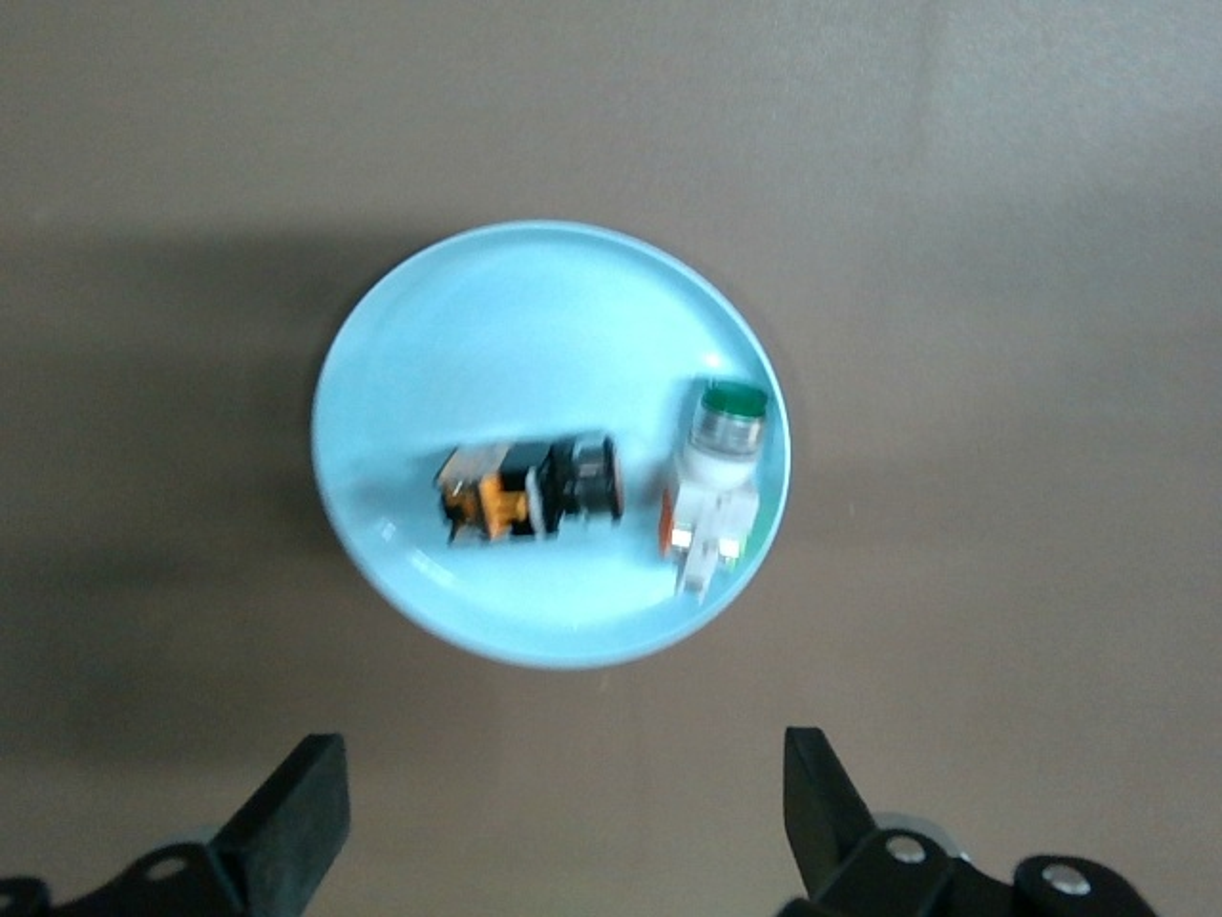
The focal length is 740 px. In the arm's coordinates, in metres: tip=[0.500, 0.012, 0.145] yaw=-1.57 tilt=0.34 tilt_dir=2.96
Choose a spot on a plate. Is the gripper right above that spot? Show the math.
Plate: at (537, 329)
Spot straight below the gripper: (609, 492)
Offset right in the picture ≈ -0.028 m
Offset up in the picture ≈ 0.057 m
Picture right, in the arm's axes = (cos(yaw), sin(yaw)) = (cos(-1.57), sin(-1.57)) = (0.001, -1.000)
Picture up, in the arm's axes = (-sin(yaw), cos(yaw)) = (1.000, 0.001)
Move = offset right × picture right + offset up × picture up = -0.028 × (0.001, -1.000) + 0.057 × (1.000, 0.001) = (0.057, 0.028) m
New position = tip + move = (0.500, 0.012) + (0.057, 0.028) = (0.557, 0.040) m
Distance to move = √(0.057² + 0.028²) = 0.064 m
Lined up (within 0.02 m)? 0.064 ≥ 0.02, so no
